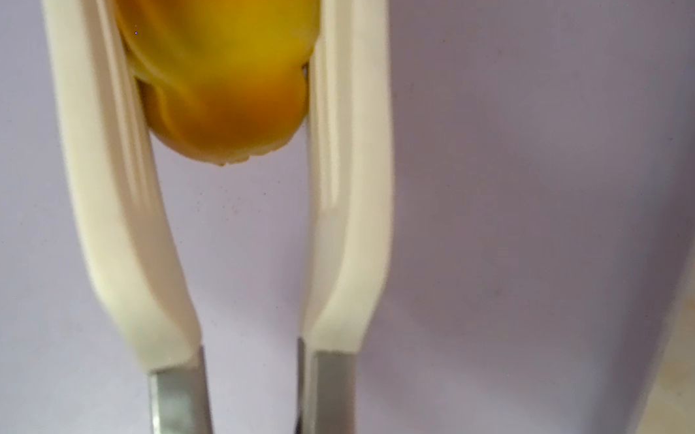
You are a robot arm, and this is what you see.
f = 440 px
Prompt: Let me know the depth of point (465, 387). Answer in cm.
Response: 15.5cm

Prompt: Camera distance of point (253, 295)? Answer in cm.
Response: 14.4cm

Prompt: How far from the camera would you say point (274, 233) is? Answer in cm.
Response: 14.5cm

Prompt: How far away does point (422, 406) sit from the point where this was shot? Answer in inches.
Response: 6.0in

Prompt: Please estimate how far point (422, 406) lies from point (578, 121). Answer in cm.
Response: 10.0cm

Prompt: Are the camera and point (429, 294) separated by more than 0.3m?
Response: No

